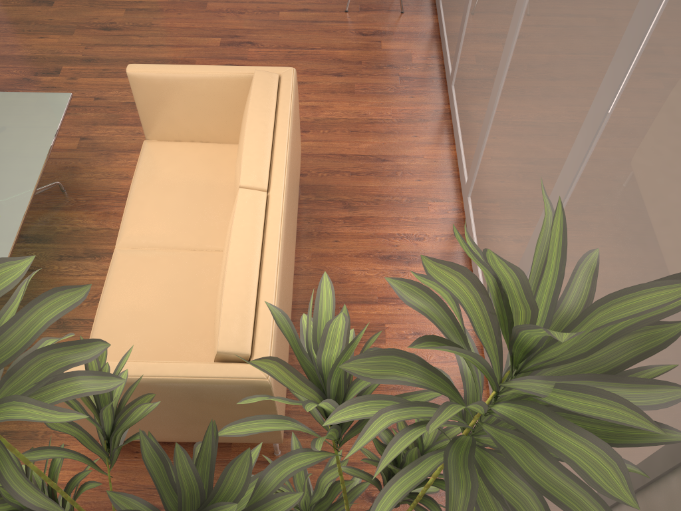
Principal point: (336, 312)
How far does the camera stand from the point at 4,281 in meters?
1.05

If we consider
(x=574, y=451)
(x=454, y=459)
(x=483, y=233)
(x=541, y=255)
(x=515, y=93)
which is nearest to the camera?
(x=574, y=451)

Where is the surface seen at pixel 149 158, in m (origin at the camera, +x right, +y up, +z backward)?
(-1.00, 0.83, -3.16)

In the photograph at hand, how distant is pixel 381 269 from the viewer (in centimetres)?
331

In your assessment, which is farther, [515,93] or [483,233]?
[483,233]

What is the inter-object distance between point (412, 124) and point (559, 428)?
3.35 metres

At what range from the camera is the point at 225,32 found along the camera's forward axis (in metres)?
4.48

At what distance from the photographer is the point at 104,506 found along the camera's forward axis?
2.60 meters

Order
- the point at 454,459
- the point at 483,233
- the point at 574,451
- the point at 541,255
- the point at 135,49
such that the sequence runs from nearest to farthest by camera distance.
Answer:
the point at 574,451 < the point at 541,255 < the point at 454,459 < the point at 483,233 < the point at 135,49

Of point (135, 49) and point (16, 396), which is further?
point (135, 49)

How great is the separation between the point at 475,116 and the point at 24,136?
242cm

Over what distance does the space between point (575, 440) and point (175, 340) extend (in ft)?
6.50

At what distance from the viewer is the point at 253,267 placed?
2.29 meters

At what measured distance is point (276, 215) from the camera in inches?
97.0

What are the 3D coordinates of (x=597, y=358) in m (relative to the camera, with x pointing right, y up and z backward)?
(0.45, -0.08, -1.01)

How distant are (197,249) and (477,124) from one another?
1.69 m

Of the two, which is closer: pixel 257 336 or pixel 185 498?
pixel 185 498

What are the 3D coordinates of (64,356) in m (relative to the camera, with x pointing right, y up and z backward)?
(-0.59, -0.10, -1.28)

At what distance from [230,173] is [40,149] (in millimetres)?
958

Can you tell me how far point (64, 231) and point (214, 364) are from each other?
1.88 meters

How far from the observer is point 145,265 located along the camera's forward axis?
2785 mm

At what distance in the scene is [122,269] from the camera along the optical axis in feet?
9.09

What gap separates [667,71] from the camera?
139 centimetres
